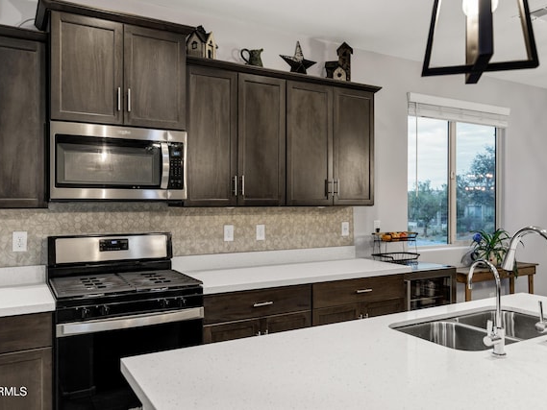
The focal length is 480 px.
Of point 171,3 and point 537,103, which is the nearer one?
point 171,3

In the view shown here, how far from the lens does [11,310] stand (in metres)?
2.14

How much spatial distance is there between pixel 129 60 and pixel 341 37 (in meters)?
1.87

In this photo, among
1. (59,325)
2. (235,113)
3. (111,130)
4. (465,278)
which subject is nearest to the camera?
(59,325)

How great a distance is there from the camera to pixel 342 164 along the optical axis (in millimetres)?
3649

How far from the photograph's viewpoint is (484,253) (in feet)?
15.6

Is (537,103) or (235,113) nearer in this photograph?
(235,113)

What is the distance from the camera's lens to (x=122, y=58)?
107 inches

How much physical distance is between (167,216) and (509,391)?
7.91 feet

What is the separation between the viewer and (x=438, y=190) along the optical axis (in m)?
4.79

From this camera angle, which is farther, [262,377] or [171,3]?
[171,3]

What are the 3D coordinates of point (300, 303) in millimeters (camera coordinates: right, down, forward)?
(170, 625, 3028)

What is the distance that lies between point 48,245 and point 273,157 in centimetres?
153

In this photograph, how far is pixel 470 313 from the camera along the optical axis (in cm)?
217

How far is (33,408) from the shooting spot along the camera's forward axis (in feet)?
7.21

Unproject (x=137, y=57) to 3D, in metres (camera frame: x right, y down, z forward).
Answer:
(-0.79, -0.86, 2.77)

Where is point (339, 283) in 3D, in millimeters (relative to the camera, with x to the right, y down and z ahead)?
(441, 525, 3197)

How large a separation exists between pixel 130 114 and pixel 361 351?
190 cm

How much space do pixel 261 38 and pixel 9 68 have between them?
1814mm

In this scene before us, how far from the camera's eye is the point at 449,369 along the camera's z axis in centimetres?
143

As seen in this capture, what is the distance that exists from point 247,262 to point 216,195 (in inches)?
26.3

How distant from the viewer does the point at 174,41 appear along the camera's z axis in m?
2.87

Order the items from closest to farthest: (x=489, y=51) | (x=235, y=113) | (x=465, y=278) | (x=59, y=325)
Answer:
(x=489, y=51)
(x=59, y=325)
(x=235, y=113)
(x=465, y=278)
